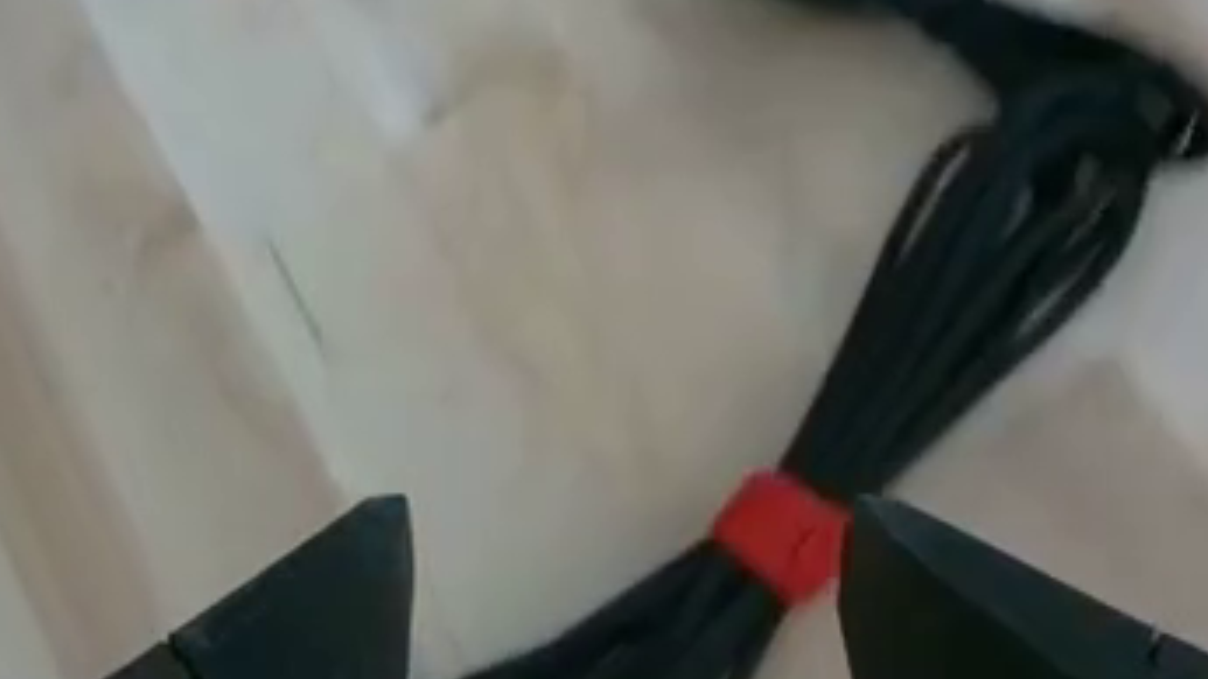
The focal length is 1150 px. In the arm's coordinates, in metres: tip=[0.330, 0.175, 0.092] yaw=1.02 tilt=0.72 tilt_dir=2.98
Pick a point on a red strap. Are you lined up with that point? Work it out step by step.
Red strap: pixel (782, 526)
Where the gripper would land, going straight down: (772, 625)
Gap right in the picture ≈ 0.004 m
Gap up in the picture ≈ 0.015 m
Picture right, in the arm's axes = (cos(yaw), sin(yaw)) = (cos(1.02), sin(1.02)) = (0.523, 0.852)
Picture up, in the arm's axes = (-sin(yaw), cos(yaw)) = (-0.852, 0.523)
Move = gap right × picture right + gap up × picture up = 0.004 × (0.523, 0.852) + 0.015 × (-0.852, 0.523) = (-0.011, 0.011) m
Goal = tip + move = (0.330, 0.175) + (-0.011, 0.011) = (0.319, 0.186) m
Distance to move = √((-0.011)² + 0.011²) = 0.016 m
Lined up (within 0.02 m)? 0.016 < 0.02, so yes
